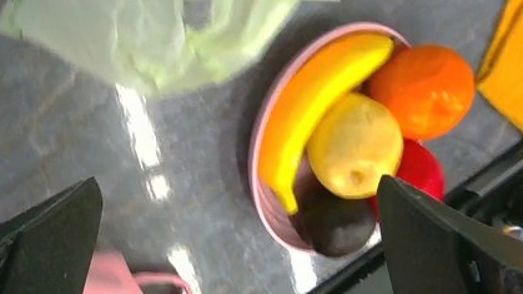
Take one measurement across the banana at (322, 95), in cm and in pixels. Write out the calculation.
Real size: about 13.9 cm
Endpoints: (269, 185), (360, 33)
Size in the image = sqrt((360 - 269)^2 + (185 - 33)^2) = 177 px
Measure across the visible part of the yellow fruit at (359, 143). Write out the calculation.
Real size: about 7.5 cm
Endpoints: (324, 184), (388, 110)
Size in the image = sqrt((388 - 324)^2 + (184 - 110)^2) = 98 px
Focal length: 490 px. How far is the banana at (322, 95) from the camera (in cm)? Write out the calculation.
Distance from the camera = focal length * real size / size in the image = 490 * 13.9 / 177 = 38.5 cm
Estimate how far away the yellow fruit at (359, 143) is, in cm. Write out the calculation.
Distance from the camera = focal length * real size / size in the image = 490 * 7.5 / 98 = 37.5 cm
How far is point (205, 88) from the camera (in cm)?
34.5
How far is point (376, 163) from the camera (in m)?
0.36
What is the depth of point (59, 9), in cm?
19.6
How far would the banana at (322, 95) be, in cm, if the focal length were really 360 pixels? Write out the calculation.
Distance from the camera = focal length * real size / size in the image = 360 * 13.9 / 177 = 28.3 cm
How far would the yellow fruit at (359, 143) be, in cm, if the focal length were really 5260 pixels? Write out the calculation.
Distance from the camera = focal length * real size / size in the image = 5260 * 7.5 / 98 = 402.6 cm
